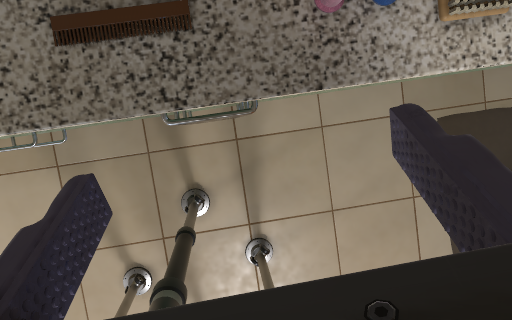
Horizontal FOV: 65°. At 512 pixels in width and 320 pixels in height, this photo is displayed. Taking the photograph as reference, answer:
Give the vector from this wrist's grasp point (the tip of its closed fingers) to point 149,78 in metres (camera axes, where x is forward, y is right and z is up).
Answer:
(0.332, -0.123, 0.099)

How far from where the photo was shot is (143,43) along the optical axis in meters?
0.48

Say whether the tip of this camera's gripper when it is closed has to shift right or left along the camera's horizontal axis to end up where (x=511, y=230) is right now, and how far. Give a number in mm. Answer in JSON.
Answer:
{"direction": "right", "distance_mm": 57}

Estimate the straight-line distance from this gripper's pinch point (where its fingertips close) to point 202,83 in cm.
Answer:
35.6

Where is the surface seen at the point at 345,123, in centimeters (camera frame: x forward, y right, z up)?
(140.7, 31.2, 12.7)

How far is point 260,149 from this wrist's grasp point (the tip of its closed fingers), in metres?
1.24

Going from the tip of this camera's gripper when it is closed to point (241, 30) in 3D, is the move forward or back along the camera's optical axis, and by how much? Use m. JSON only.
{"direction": "forward", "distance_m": 0.336}

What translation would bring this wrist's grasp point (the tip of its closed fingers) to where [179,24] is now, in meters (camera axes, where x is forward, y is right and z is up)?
(0.326, -0.086, 0.162)

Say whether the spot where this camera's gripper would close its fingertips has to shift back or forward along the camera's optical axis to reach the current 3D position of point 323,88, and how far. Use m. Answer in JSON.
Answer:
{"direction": "forward", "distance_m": 0.353}

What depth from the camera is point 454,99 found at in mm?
1432

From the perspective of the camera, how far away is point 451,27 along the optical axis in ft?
1.68

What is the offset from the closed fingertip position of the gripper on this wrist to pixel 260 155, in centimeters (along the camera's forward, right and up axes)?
(123.9, 2.0, 1.7)

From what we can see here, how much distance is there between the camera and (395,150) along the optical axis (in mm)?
147

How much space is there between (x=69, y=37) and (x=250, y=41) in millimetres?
213

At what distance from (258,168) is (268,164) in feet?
0.12

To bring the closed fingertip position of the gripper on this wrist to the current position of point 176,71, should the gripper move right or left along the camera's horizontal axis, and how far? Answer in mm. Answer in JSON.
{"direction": "left", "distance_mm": 91}

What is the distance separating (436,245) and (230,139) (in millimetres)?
847

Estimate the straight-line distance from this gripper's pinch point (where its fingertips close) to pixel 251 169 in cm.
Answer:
124.1

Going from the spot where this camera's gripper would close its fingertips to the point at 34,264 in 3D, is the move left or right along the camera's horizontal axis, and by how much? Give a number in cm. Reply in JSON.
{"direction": "left", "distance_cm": 5.5}

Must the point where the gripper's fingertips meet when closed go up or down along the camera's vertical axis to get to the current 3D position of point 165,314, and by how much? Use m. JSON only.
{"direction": "down", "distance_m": 0.024}
